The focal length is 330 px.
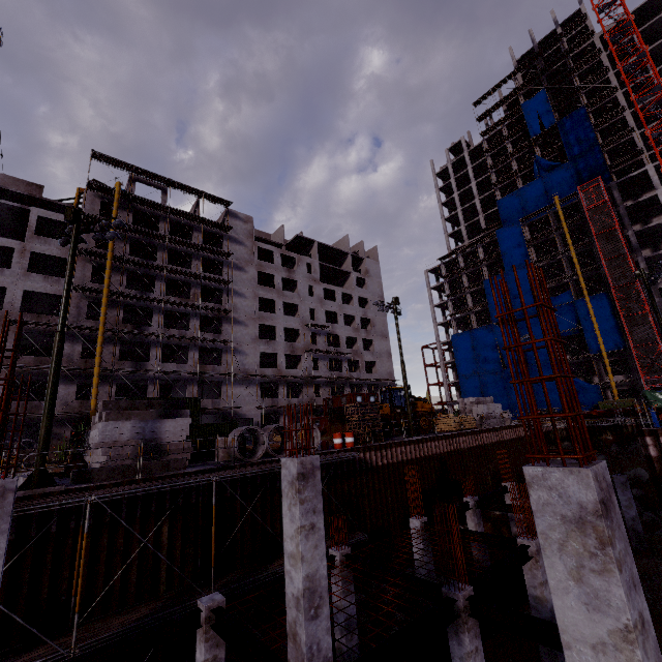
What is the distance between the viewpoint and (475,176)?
72.9 m

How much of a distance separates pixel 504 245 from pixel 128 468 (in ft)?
200

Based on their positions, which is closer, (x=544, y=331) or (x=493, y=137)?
(x=544, y=331)

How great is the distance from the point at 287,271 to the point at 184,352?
19297 millimetres

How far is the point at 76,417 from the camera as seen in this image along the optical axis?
30.7 m

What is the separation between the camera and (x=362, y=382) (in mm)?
55438

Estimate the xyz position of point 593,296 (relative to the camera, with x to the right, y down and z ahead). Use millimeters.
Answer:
(36713, -4852, 46344)

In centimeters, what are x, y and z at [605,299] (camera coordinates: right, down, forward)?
(3754, -431, 4525)

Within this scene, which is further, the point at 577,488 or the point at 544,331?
the point at 544,331

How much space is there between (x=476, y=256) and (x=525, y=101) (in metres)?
28.4

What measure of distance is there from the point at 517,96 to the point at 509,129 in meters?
8.70

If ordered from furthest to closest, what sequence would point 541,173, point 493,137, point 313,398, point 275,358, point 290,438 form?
1. point 493,137
2. point 541,173
3. point 275,358
4. point 313,398
5. point 290,438

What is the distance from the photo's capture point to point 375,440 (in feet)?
74.7

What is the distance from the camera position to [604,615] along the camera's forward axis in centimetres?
294

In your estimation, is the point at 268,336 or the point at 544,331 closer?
the point at 544,331

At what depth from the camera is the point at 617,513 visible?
330 cm

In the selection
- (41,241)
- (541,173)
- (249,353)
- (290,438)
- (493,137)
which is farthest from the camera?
(493,137)

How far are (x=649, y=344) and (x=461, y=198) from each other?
150ft

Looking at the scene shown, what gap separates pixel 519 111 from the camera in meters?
63.0

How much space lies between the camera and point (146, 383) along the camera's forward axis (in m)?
40.7

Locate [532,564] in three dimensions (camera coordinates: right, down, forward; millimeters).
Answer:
(7237, 8390, 11906)

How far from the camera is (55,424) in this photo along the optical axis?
97.1ft

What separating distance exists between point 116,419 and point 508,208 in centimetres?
6780
